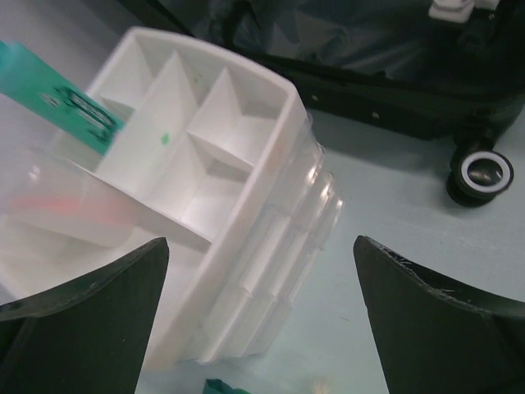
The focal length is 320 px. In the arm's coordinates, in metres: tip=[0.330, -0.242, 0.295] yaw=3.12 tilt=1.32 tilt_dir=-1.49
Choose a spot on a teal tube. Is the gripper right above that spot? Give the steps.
Teal tube: pixel (28, 81)
Spot straight below the gripper: (350, 301)
Gap right in the picture ≈ -0.136 m
Gap up in the picture ≈ 0.102 m
Picture right, in the arm's axes = (cos(yaw), sin(yaw)) = (cos(3.12), sin(3.12)) = (-1.000, 0.022)
Picture up, in the arm's axes = (-sin(yaw), cos(yaw)) = (-0.022, -1.000)
Move = gap right · picture right + gap up · picture up = -0.136 · (-1.000, 0.022) + 0.102 · (-0.022, -1.000) = (0.134, -0.105) m
Target = tip + move = (0.330, -0.242) + (0.134, -0.105) = (0.464, -0.347) m
Length of the move = √(0.134² + (-0.105)²) = 0.170 m
Lined up (within 0.02 m)? 0.170 ≥ 0.02, so no
